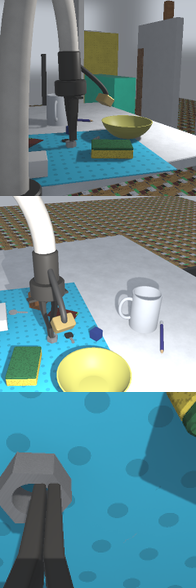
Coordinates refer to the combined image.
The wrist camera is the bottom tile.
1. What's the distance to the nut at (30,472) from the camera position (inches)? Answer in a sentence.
The camera is separated from the nut at (30,472) by 4.9 in.
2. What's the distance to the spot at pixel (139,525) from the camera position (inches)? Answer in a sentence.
The camera is separated from the spot at pixel (139,525) by 6.5 in.
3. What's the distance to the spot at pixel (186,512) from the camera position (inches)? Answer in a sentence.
The camera is separated from the spot at pixel (186,512) by 6.3 in.
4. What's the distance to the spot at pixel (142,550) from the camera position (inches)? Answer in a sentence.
The camera is separated from the spot at pixel (142,550) by 6.9 in.
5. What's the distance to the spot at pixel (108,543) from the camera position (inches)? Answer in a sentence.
The camera is separated from the spot at pixel (108,543) by 6.7 in.
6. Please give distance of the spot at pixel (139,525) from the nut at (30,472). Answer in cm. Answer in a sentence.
The straight-line distance between the spot at pixel (139,525) and the nut at (30,472) is 6.4 cm.
